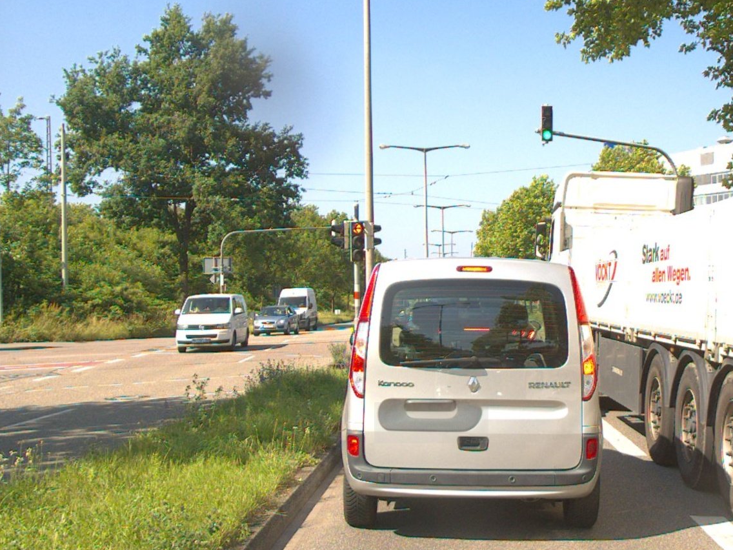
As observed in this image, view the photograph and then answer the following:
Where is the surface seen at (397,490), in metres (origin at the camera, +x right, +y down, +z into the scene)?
(0.20, 1.31, 6.62)

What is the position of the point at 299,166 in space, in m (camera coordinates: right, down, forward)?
(-4.83, -7.55, 76.98)

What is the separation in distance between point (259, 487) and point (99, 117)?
6898 centimetres

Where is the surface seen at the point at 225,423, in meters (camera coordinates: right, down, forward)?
(-1.46, 1.48, 11.02)

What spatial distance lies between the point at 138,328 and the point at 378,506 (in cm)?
4601

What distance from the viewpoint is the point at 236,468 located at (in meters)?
7.71

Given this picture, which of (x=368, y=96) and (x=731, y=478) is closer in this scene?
(x=731, y=478)

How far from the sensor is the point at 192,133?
2813 inches

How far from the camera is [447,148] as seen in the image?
201ft

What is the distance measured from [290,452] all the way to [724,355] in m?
3.76

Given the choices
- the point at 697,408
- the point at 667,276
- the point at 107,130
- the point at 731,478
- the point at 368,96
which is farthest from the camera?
the point at 107,130

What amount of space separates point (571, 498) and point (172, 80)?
69.4 m

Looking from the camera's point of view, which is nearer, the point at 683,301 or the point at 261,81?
the point at 683,301

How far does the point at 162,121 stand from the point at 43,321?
2716cm

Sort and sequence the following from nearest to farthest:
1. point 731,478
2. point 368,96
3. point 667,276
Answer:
point 731,478
point 667,276
point 368,96

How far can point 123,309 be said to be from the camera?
52.9 m

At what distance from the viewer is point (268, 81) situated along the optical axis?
76.0m

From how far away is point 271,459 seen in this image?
8076 mm

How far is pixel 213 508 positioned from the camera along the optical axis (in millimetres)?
6425

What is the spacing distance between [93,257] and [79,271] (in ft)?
16.9

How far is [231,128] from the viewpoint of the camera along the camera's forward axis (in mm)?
72833

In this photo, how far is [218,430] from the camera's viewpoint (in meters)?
10.7
